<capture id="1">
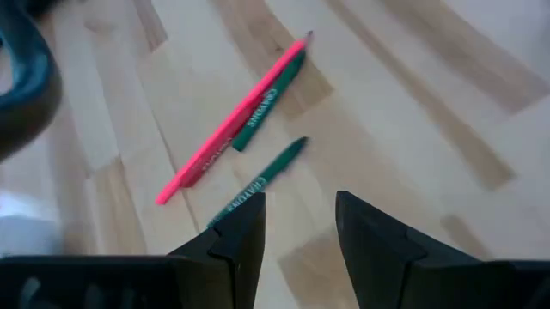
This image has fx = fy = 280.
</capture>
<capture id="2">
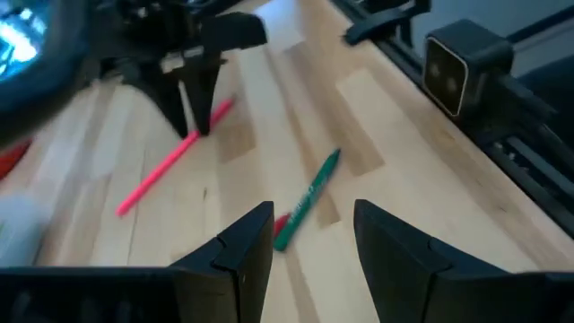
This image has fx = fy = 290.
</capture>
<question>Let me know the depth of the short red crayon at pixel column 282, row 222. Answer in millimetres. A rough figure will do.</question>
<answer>It's about 206 mm away.</answer>
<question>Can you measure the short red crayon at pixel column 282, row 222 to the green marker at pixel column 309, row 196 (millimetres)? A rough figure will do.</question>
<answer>28 mm or so.</answer>
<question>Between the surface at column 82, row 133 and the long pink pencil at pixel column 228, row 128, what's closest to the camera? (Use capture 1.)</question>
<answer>I'd say the long pink pencil at pixel column 228, row 128.</answer>
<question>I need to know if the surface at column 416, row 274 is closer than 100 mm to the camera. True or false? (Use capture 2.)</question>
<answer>true</answer>
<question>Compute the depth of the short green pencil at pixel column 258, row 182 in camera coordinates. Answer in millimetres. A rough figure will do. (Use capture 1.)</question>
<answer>Its depth is about 183 mm.</answer>
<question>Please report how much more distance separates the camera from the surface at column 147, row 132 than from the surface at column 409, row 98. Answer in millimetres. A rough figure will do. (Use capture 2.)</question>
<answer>It's 129 mm farther away.</answer>
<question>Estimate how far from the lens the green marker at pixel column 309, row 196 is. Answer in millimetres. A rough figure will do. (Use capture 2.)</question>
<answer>Its depth is about 210 mm.</answer>
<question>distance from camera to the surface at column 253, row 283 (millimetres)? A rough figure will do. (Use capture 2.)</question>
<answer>That's 73 mm.</answer>
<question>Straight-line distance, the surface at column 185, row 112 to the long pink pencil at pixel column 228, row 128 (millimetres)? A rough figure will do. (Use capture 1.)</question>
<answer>Around 52 mm, point to point.</answer>
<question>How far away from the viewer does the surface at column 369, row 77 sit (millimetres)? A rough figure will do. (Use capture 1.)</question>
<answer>182 mm or so.</answer>
